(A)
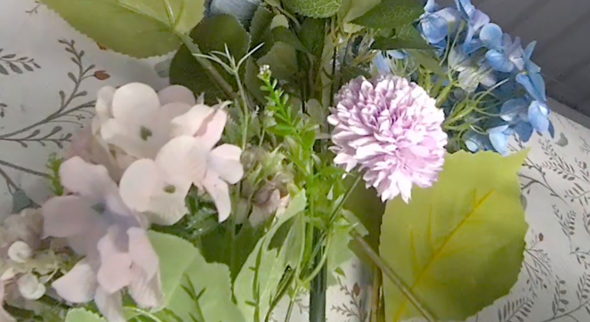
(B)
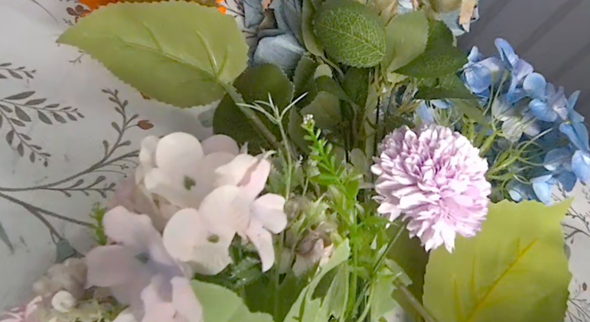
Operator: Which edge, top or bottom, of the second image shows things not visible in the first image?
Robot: top
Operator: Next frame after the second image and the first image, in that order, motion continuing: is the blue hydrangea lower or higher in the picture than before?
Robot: higher
